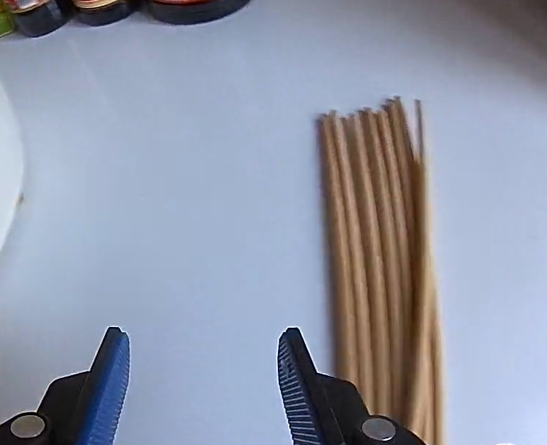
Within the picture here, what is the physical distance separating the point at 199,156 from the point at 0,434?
225 millimetres

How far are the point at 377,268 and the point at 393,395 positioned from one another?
2.55 inches

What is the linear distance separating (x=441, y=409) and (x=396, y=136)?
0.524 feet

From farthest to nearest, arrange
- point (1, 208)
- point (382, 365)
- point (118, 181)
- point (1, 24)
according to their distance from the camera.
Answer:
point (1, 24)
point (118, 181)
point (1, 208)
point (382, 365)

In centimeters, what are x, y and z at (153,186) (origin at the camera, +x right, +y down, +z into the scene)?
(-7.3, -2.2, 26.6)

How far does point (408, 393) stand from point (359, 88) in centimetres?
19.8

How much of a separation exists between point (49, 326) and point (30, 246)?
5.8 centimetres

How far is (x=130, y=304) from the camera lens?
22.8 cm

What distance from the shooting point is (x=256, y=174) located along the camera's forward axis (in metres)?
0.265

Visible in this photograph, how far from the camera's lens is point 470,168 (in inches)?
10.14

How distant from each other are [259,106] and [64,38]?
0.718 feet

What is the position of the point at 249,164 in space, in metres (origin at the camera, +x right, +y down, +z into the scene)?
(-0.014, -0.035, 0.268)

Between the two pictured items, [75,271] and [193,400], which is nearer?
[193,400]

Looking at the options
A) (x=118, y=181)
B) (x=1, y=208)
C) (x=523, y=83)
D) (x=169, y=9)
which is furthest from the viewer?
(x=169, y=9)

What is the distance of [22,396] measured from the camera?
203mm

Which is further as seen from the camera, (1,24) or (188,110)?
(1,24)

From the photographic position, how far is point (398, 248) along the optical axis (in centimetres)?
23.1

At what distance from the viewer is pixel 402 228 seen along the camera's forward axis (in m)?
0.235

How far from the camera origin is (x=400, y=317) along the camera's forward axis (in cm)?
21.2

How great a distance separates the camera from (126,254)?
0.244 m

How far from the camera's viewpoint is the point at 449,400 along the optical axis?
194 millimetres

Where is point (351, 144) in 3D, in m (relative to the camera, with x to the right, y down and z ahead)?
(0.048, -0.047, 0.268)

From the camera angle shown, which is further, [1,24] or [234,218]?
[1,24]
